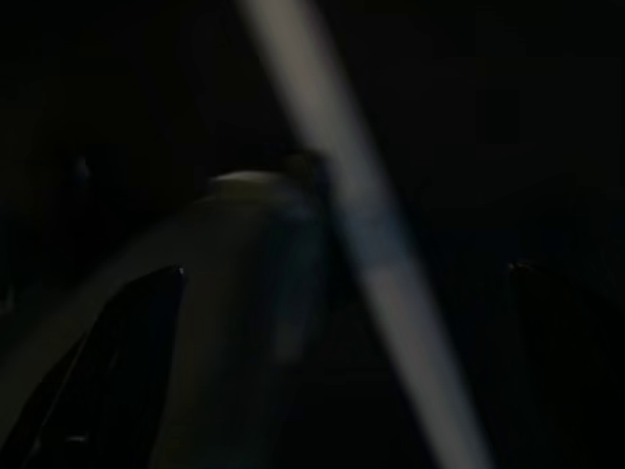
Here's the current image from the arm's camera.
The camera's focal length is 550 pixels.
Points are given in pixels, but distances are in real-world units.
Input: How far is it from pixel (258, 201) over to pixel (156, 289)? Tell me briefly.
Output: The 3D distance between pixel (258, 201) and pixel (156, 289) comes to 11.4 centimetres.
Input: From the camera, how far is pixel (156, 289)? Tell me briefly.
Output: The z-distance from the camera to pixel (156, 289) is 9.7 centimetres.
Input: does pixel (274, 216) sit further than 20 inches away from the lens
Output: No
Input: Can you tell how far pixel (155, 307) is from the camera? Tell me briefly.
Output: The camera sees pixel (155, 307) at a depth of 9.6 centimetres.
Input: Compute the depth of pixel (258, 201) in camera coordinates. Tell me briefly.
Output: The depth of pixel (258, 201) is 20.8 centimetres.
